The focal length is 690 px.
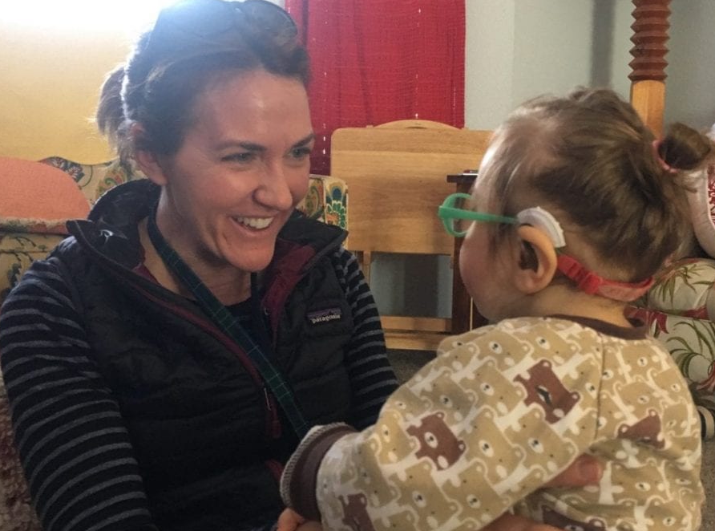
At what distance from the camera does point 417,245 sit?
2.54 m

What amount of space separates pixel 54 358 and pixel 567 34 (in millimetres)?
2726

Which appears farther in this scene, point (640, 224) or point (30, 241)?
point (30, 241)

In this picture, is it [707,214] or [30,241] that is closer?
[30,241]

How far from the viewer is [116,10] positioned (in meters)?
2.30

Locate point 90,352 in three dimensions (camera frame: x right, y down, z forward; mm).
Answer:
(-309, 101, 794)

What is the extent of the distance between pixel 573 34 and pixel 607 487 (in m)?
2.73

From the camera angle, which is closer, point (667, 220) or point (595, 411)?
point (595, 411)

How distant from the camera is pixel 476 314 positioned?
8.53ft

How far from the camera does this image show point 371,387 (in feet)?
3.42

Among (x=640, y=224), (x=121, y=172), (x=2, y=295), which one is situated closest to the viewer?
(x=640, y=224)

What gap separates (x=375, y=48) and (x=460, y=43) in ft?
1.08

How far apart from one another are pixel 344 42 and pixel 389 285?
1004mm

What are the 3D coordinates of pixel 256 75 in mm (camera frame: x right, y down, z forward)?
(-132, -248, 907)

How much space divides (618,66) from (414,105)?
109 cm

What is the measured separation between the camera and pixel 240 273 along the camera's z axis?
100 centimetres

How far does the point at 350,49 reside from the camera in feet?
8.40

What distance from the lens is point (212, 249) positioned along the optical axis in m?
0.94

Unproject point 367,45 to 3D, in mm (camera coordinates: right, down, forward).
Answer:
(36, -813, 2571)

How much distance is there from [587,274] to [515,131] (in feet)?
0.56

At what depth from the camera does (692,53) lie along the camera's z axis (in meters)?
3.14

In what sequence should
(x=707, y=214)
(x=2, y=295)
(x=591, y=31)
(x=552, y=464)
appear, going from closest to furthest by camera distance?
1. (x=552, y=464)
2. (x=2, y=295)
3. (x=707, y=214)
4. (x=591, y=31)

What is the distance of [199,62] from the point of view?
892mm
